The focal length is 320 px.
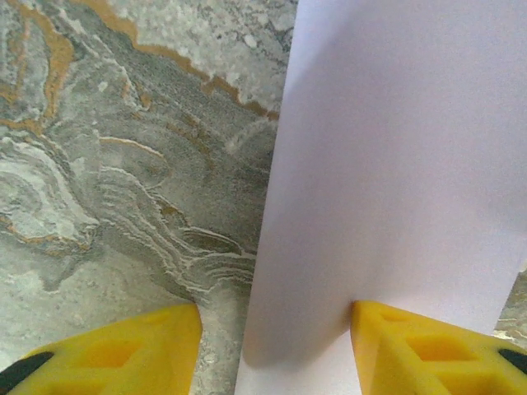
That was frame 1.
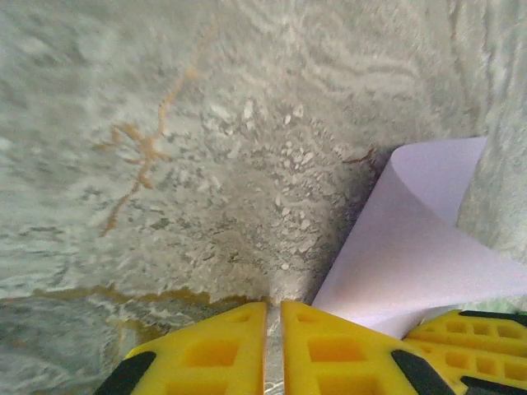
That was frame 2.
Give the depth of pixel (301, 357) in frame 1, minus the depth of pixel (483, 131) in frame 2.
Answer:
-4.2 centimeters
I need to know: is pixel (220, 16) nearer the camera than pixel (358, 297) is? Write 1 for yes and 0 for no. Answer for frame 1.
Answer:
1
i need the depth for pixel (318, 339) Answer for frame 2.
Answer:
~6.9 centimeters
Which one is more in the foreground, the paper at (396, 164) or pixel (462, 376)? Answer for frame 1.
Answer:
pixel (462, 376)
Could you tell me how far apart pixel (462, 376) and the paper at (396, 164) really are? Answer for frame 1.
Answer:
~4.9 centimeters
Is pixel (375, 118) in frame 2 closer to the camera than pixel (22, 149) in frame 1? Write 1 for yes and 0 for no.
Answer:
0
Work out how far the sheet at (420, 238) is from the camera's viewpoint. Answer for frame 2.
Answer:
~8.1 centimeters
